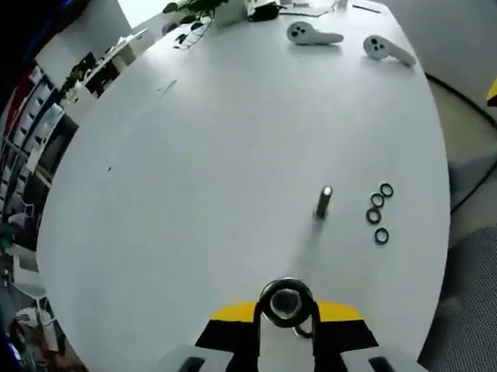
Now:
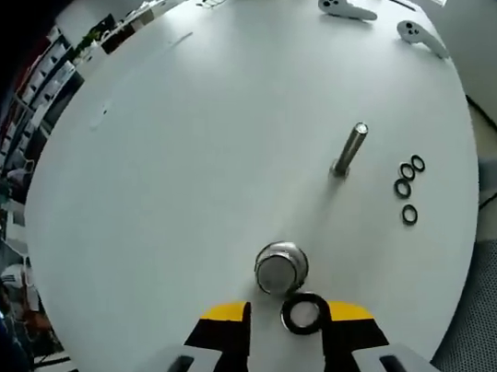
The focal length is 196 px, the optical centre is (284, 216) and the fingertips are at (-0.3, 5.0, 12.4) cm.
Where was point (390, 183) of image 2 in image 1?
[363, 214]
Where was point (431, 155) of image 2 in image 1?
[399, 177]
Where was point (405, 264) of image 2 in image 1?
[382, 276]
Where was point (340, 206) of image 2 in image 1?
[325, 243]
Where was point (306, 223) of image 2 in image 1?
[299, 260]
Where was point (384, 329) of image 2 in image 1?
[372, 330]
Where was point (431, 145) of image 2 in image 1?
[400, 167]
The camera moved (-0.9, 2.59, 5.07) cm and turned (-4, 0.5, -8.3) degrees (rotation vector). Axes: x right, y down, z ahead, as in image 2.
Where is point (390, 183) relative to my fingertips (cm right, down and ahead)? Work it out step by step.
Same point in image 1: (363, 214)
Lens distortion: too large to triangulate
Depth by eye ≈ 15.7 cm
Right of the camera ≈ 9.6 cm
Down from the camera ≈ -3.0 cm
From the fingertips = (right, down, depth) - fingertips = (9.6, -3.0, 15.7) - (-0.3, 5.0, 12.4) = (9.9, -8.0, 3.3) cm
Between the fingers? no
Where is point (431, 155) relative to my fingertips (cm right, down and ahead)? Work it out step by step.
Same point in image 1: (399, 177)
Lens distortion: too large to triangulate
Depth by eye ≈ 16.3 cm
Right of the camera ≈ 16.2 cm
Down from the camera ≈ -6.8 cm
From the fingertips = (right, down, depth) - fingertips = (16.2, -6.8, 16.3) - (-0.3, 5.0, 12.4) = (16.5, -11.8, 3.9) cm
Between the fingers? no
